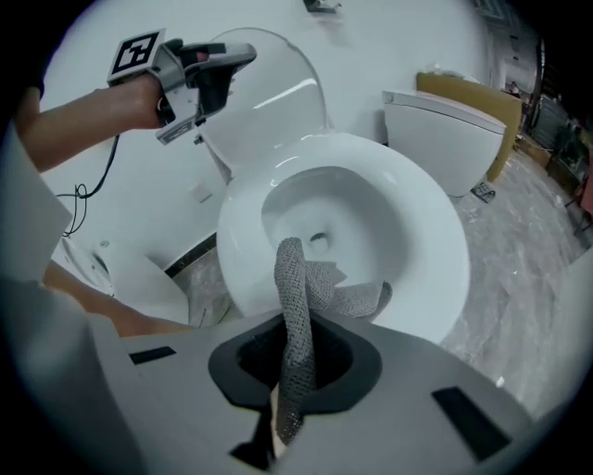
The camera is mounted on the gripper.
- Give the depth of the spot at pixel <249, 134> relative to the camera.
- 32.7 centimeters from the camera.
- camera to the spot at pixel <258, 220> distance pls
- Depth: 26.0 centimeters.
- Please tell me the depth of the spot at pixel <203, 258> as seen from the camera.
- Close to 91.4 centimeters.
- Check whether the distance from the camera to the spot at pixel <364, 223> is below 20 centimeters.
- no
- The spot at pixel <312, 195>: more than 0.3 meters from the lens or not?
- yes
